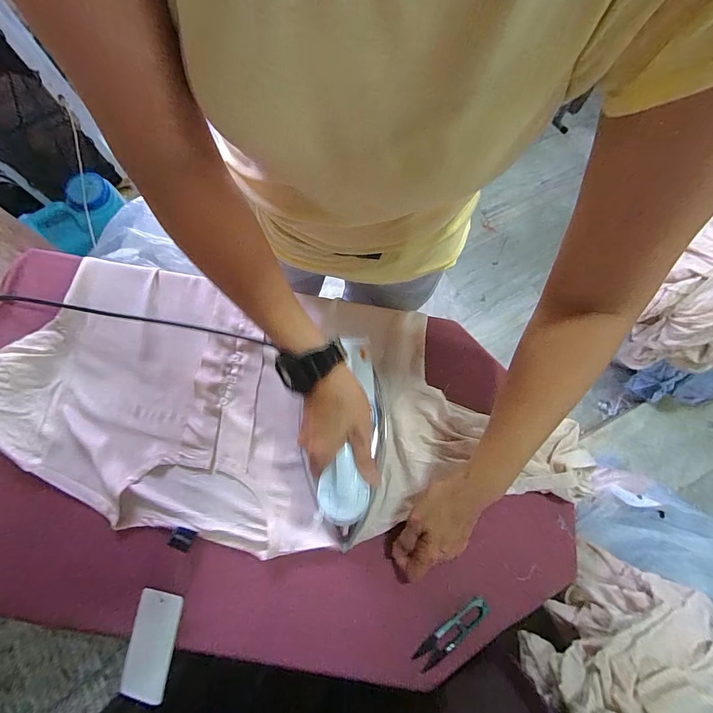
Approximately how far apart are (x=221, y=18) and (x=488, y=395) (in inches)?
18.19

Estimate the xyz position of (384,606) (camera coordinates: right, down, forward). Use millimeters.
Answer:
(34, 300, 415)

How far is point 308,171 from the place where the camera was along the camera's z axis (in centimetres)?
26.9

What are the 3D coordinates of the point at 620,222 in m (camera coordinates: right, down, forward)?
(0.180, -0.091, 0.236)

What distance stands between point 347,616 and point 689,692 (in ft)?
2.022

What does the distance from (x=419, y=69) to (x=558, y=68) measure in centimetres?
7.3

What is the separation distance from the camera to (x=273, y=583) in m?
0.424

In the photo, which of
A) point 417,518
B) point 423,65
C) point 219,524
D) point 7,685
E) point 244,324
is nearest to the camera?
point 423,65

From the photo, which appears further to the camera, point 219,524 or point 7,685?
point 7,685

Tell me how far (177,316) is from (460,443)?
44.4 centimetres

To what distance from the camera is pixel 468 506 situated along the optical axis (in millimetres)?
357

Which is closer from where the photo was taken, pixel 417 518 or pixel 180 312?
pixel 417 518

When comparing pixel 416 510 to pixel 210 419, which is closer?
pixel 416 510

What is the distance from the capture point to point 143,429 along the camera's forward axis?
0.460m

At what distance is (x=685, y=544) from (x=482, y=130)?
113.6 centimetres

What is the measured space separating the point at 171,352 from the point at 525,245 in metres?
1.489

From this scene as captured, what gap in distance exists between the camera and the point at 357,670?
0.378 meters

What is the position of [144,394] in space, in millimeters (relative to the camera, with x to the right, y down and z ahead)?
(-293, 53, 478)

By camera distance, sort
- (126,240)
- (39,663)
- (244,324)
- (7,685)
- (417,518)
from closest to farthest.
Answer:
(417,518) → (244,324) → (7,685) → (39,663) → (126,240)

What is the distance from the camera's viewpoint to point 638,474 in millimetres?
1177

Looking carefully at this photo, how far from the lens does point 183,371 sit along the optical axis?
0.487 metres

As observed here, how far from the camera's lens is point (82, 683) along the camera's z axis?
0.684 metres

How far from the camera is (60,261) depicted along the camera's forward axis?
0.533 meters
